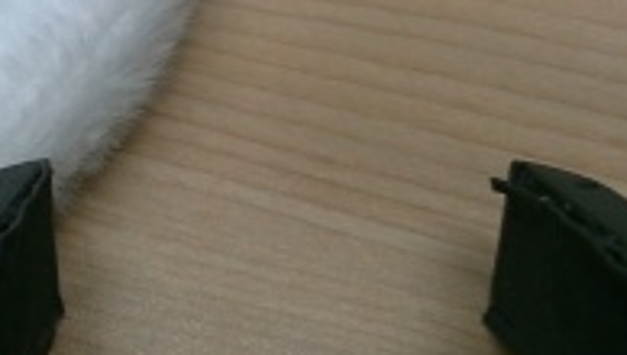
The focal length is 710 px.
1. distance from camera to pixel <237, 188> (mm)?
Roughly 133 mm
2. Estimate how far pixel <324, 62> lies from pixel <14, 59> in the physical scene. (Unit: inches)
Roughly 2.5 in
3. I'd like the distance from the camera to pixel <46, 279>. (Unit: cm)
Roughly 8.9 cm
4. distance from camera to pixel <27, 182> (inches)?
Roughly 3.4 in
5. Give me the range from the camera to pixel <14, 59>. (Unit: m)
Roughly 0.104 m
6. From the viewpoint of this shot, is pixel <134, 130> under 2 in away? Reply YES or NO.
NO
